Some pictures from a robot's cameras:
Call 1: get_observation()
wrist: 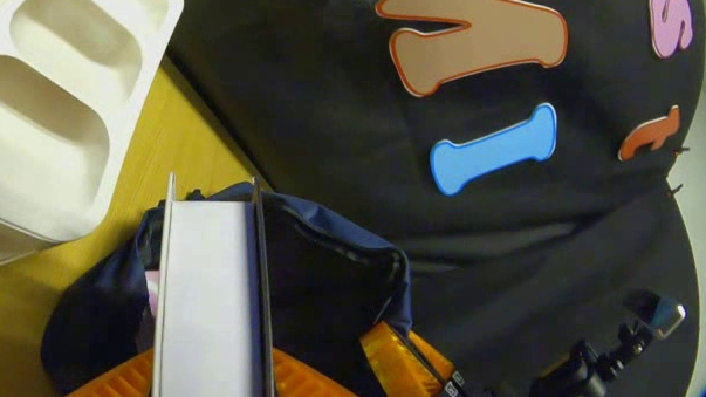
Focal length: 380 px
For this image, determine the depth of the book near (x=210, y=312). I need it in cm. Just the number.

11.4

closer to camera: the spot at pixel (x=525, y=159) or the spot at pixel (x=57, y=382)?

spot at pixel (x=57, y=382)

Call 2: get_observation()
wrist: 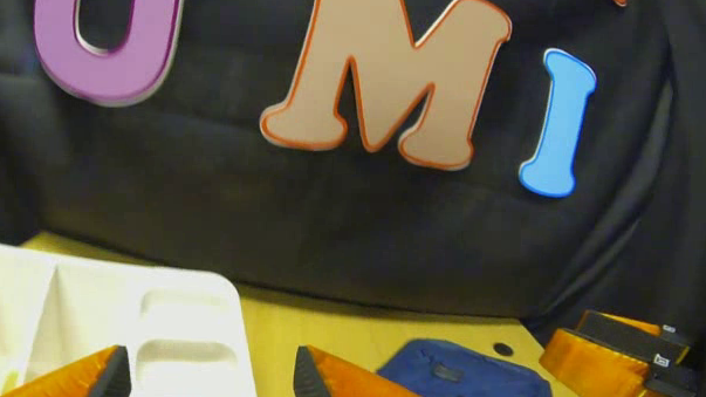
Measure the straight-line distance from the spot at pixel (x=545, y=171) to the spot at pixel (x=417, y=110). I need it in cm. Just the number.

25.7

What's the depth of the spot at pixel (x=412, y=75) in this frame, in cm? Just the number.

49.1

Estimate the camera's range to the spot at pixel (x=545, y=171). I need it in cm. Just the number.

57.4

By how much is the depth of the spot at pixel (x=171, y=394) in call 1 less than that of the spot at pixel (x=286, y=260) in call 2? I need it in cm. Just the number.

52.0

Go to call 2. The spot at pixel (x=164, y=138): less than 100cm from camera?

yes

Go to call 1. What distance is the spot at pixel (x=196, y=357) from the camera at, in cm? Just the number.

10.2

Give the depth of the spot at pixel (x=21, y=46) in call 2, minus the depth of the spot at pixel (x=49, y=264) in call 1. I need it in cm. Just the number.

11.0

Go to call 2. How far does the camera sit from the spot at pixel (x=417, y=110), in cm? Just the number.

51.9

